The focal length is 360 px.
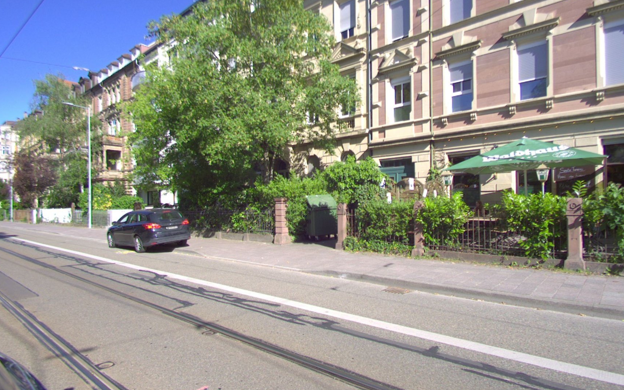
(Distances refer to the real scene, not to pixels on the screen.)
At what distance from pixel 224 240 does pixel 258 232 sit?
7.58 ft

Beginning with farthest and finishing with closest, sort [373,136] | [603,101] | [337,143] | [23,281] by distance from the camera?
1. [337,143]
2. [373,136]
3. [603,101]
4. [23,281]

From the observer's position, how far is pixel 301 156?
827 inches

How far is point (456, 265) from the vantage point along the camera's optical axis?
8713 mm

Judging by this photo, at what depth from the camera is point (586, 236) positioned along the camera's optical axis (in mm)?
7301

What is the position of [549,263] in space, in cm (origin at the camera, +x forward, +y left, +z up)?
(771, -512, -143)

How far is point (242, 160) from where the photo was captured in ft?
50.2

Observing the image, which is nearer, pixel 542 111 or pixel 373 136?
pixel 542 111

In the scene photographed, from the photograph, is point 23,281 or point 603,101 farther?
point 603,101

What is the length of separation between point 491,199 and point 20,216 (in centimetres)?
5041

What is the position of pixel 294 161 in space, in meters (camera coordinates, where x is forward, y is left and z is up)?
(21.30, 0.99, 1.88)

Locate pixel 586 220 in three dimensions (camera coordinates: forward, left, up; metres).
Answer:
(7.30, -5.59, -0.51)

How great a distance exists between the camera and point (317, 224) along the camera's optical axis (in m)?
13.5

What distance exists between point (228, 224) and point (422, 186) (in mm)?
8323

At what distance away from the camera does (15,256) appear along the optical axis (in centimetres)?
1269

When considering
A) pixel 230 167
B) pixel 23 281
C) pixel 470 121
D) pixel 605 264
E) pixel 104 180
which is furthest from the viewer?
pixel 104 180

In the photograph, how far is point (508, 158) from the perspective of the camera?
10.2 m

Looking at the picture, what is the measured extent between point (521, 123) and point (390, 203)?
6.60 m

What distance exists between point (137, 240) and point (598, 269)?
1306 centimetres

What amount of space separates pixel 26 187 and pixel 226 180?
4205cm

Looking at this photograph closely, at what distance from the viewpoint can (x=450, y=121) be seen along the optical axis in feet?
50.0

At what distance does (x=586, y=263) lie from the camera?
7202mm

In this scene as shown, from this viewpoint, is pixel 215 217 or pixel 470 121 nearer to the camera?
pixel 470 121
